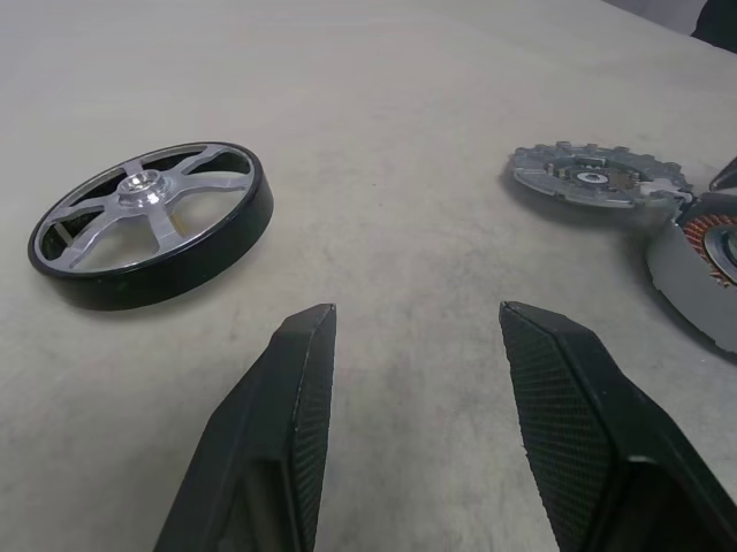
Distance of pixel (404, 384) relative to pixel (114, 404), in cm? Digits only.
9.2
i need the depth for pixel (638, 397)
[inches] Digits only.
2.5
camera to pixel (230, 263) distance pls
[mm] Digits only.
158
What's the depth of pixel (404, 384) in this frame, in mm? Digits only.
151
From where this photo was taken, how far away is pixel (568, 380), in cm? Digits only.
6.8
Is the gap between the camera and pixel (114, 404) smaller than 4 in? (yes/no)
No.
